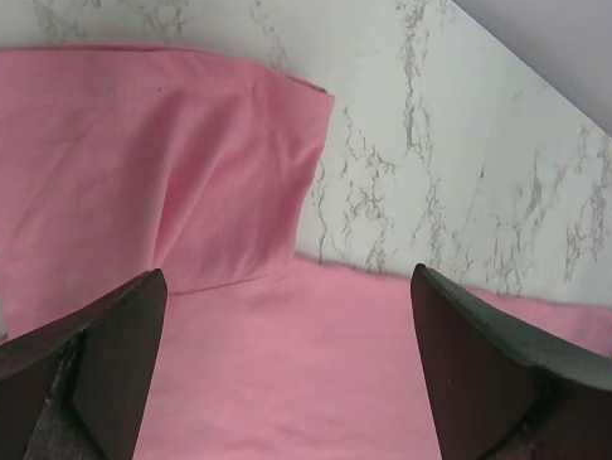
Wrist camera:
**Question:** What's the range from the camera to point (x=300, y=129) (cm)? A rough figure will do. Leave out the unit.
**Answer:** 25

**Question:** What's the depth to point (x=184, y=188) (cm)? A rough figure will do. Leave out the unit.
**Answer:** 23

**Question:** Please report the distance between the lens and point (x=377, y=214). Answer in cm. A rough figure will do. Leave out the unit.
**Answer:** 31

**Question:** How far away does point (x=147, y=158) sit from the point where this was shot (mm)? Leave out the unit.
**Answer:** 222

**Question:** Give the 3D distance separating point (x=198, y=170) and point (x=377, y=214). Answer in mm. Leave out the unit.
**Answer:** 122

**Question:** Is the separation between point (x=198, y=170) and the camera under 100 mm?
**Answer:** nope

